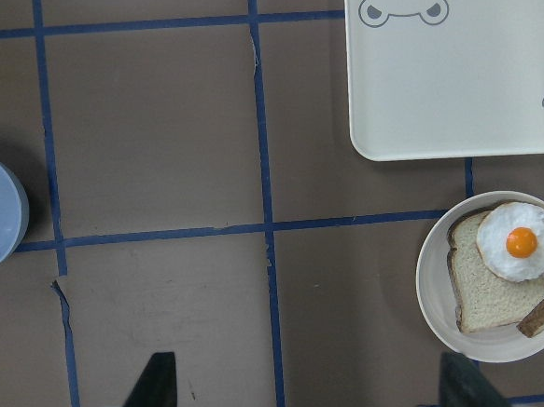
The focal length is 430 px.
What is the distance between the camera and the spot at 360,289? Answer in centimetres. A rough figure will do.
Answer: roughly 51 centimetres
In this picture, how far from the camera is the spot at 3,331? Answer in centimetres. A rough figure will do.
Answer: roughly 50 centimetres
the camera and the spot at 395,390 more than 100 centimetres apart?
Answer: no
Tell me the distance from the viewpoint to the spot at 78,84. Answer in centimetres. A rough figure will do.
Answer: roughly 49 centimetres
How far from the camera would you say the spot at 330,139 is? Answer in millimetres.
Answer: roughly 504 millimetres
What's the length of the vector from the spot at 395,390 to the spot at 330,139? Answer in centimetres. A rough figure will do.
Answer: roughly 31 centimetres
